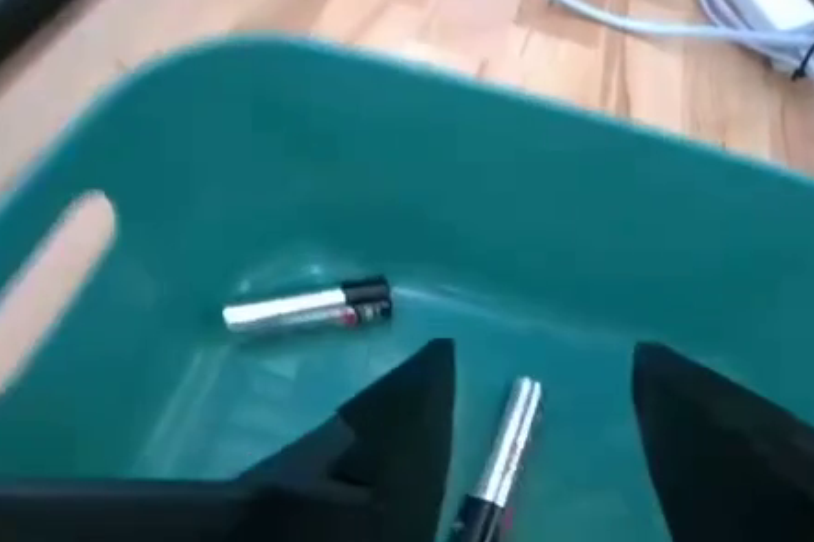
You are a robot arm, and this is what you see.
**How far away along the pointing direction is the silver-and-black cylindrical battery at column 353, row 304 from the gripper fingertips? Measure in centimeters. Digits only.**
6.4

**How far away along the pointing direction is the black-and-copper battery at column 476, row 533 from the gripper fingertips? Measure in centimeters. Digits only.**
2.1

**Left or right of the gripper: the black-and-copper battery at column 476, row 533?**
left

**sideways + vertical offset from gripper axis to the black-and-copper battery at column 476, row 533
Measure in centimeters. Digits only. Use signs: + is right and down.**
-1.4, 6.0

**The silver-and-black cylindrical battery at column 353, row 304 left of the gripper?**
yep

